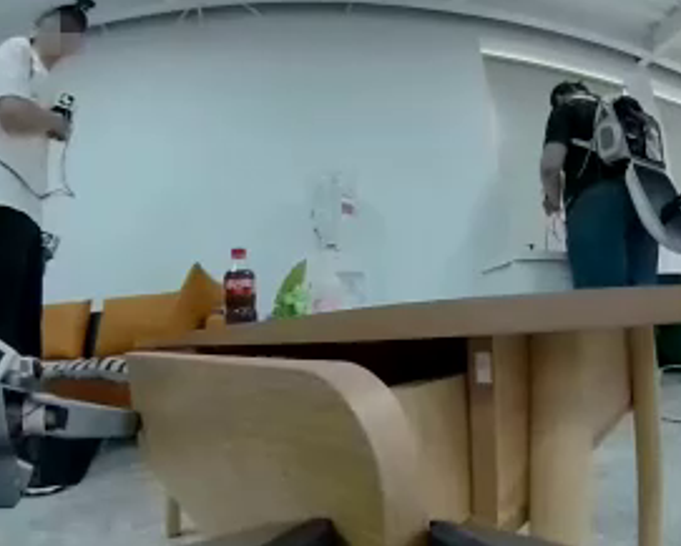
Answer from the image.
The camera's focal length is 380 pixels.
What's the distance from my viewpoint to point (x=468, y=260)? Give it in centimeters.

From where the picture was taken, point (x=468, y=260) is about 235.7 centimeters away.

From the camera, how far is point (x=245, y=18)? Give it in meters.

In camera coordinates, point (x=245, y=18) has a depth of 2.559 meters.

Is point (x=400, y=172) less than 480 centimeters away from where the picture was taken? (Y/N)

Y

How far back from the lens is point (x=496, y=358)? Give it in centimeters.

Point (x=496, y=358) appears at a camera distance of 17.3 centimeters.

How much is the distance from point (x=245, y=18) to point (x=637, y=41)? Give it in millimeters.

Between point (x=245, y=18) and point (x=637, y=41), the distance is 3323 millimeters.

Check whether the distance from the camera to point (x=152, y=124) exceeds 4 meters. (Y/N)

N

